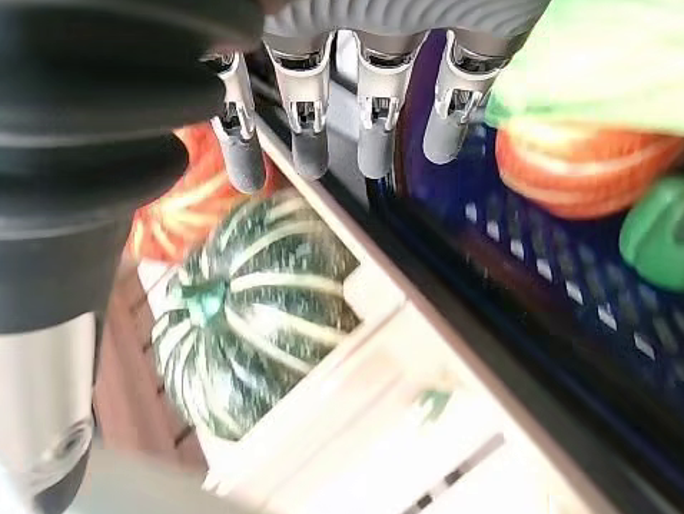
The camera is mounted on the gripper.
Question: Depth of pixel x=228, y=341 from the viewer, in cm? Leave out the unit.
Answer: 35.0

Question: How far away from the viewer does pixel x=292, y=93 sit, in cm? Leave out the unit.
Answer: 13.7

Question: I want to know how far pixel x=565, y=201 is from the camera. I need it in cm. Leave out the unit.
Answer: 34.4

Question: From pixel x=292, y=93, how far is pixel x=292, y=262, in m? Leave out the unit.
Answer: 0.219

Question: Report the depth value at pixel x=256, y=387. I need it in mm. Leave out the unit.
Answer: 321

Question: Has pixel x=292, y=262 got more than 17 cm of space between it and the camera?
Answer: yes

